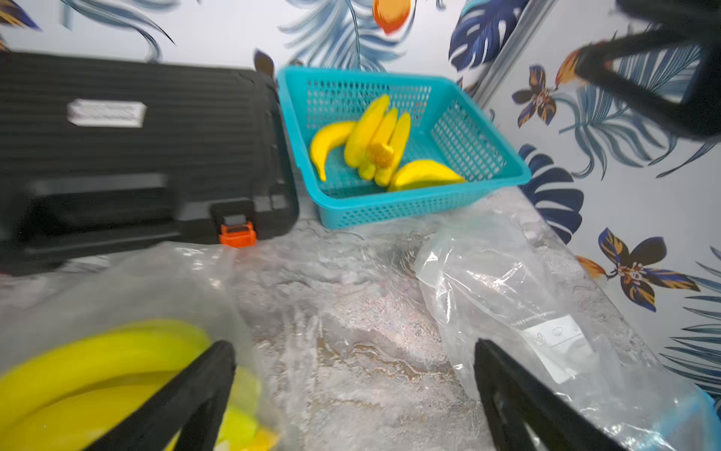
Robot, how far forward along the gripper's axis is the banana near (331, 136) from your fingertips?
Something like 384 mm.
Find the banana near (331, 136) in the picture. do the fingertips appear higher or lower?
In the picture, the fingertips appear lower than the banana near (331, 136).
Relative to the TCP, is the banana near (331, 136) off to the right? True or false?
false
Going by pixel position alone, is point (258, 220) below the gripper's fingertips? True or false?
False.
